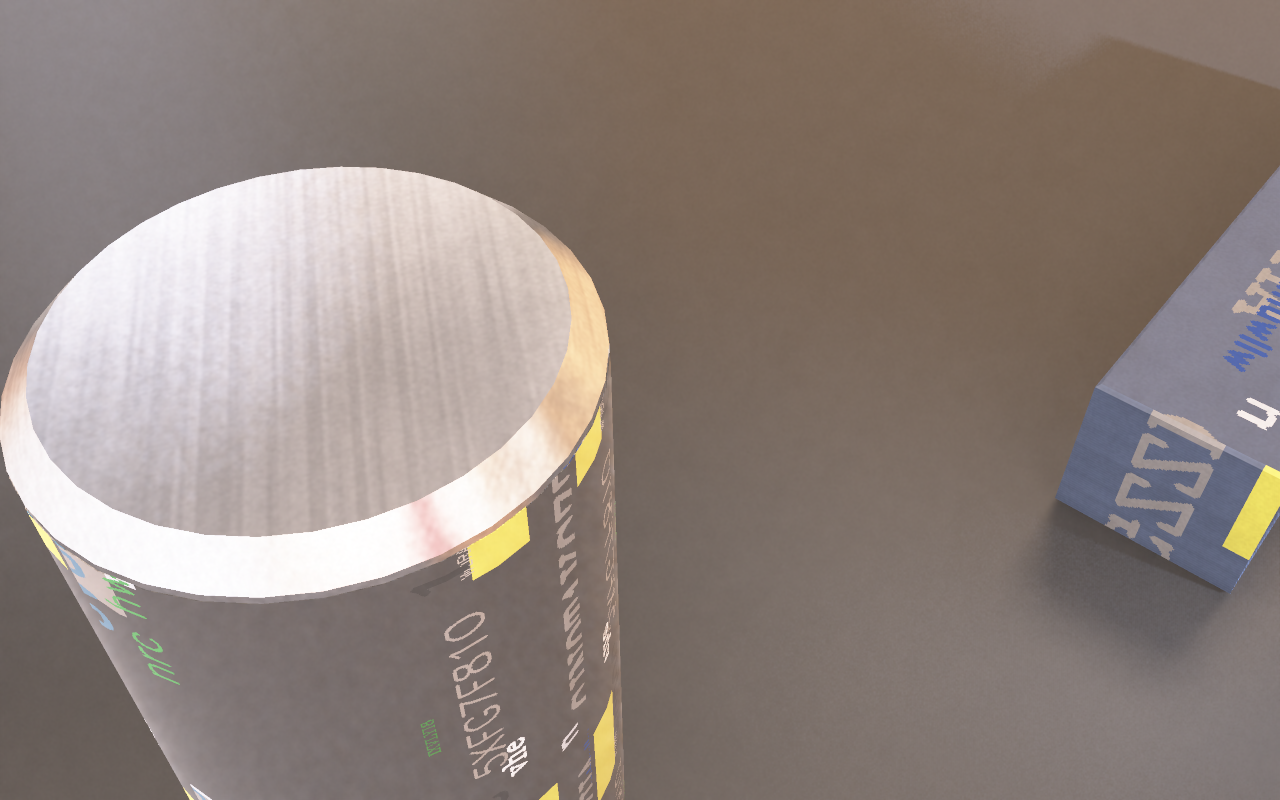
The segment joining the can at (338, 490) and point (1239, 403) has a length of 19cm.
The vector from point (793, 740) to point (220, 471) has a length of 15cm.
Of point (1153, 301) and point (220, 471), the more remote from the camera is point (1153, 301).
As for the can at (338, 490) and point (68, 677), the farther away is point (68, 677).
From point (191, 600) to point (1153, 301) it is 27cm.
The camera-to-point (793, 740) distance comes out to 24cm.
